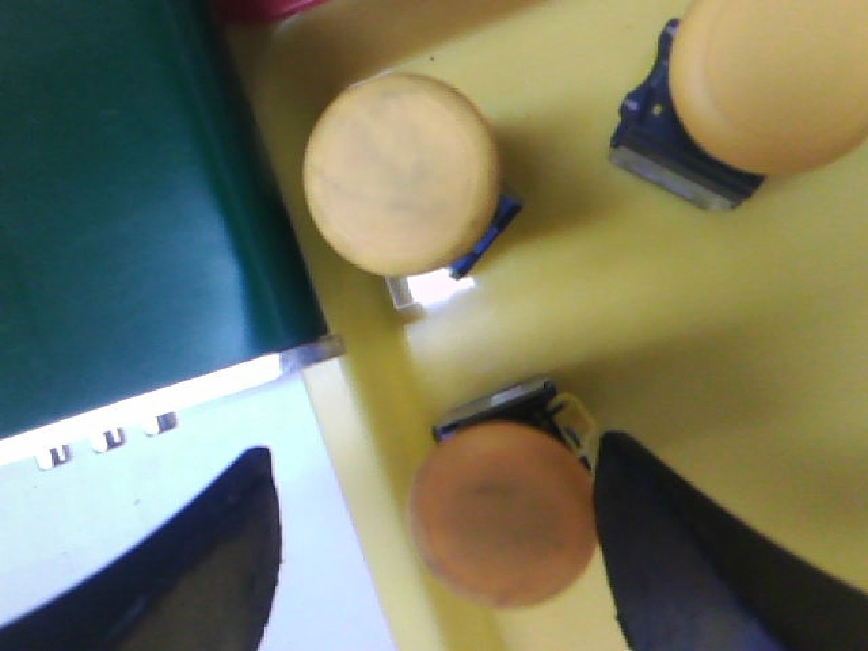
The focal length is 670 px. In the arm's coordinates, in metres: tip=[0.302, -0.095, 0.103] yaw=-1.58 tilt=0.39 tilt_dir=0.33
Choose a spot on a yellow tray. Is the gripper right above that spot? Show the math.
Yellow tray: pixel (707, 332)
Spot straight below the gripper: (457, 470)
Gap right in the image ≈ 0.066 m
Gap up in the image ≈ 0.024 m
Image right, in the arm's axes = (cos(yaw), sin(yaw)) = (cos(-1.58), sin(-1.58)) = (-0.009, -1.000)
Image up, in the arm's axes = (-sin(yaw), cos(yaw)) = (1.000, -0.009)
Move = gap right × image right + gap up × image up = 0.066 × (-0.009, -1.000) + 0.024 × (1.000, -0.009) = (0.023, -0.066) m
New position = tip + move = (0.302, -0.095) + (0.023, -0.066) = (0.325, -0.161) m
Distance to move = √(0.023² + (-0.066)²) = 0.070 m
Lined up (within 0.02 m)? 0.070 ≥ 0.02, so no
